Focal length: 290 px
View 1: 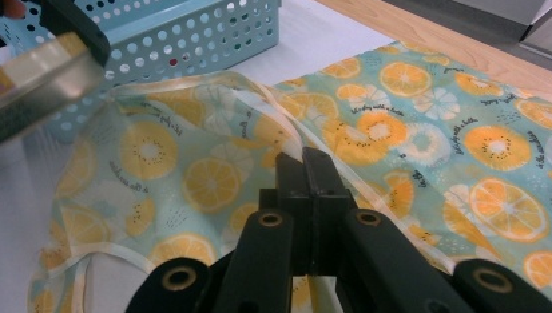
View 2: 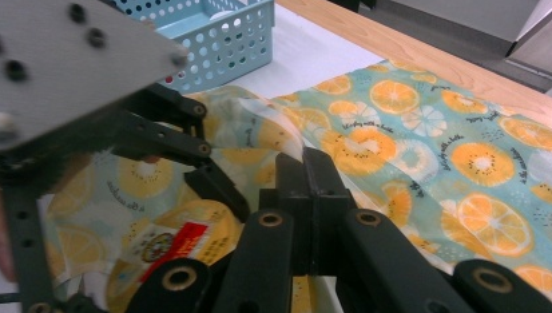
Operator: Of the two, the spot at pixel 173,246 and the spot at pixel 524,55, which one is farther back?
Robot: spot at pixel 524,55
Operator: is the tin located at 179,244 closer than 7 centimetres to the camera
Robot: No.
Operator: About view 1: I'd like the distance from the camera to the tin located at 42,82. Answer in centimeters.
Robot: 14.1
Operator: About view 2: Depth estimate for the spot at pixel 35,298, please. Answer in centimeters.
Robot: 10.2
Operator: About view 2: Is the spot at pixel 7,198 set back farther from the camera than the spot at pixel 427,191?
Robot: No.
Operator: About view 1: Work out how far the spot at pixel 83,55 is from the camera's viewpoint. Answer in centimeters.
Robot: 15.4
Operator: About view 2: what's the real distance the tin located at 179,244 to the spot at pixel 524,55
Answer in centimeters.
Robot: 176.4
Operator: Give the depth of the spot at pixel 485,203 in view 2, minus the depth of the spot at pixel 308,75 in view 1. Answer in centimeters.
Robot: -8.6
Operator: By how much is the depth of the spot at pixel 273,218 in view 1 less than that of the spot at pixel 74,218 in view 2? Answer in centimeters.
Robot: 11.0
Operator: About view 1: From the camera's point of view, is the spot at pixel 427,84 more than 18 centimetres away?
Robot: Yes.
